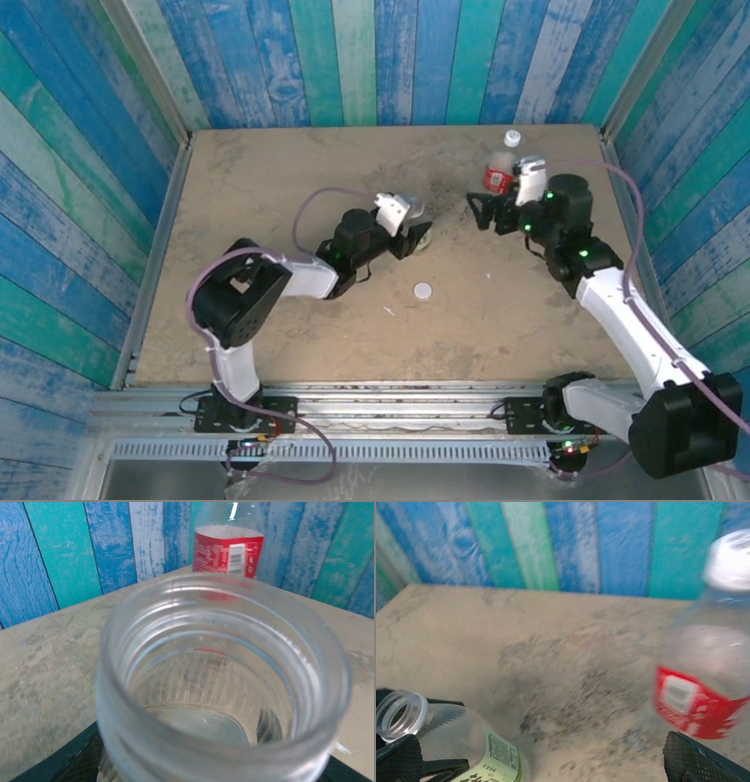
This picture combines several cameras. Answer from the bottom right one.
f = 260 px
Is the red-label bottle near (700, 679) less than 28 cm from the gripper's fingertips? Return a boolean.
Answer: true
